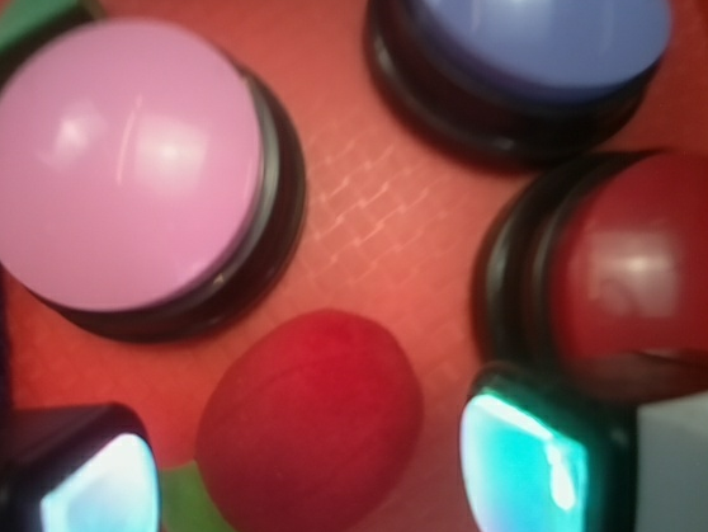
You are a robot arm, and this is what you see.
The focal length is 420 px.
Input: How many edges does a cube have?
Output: A cube has twelve edges.
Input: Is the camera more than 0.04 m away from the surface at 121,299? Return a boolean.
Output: True
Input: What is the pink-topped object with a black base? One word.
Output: Button
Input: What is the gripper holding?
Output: Nothing
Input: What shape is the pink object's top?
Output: A round, shallow dome
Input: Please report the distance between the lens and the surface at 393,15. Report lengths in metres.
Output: About 0.111 m.
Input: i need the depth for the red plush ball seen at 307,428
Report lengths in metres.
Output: About 0.077 m.
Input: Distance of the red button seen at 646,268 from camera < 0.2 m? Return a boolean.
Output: True
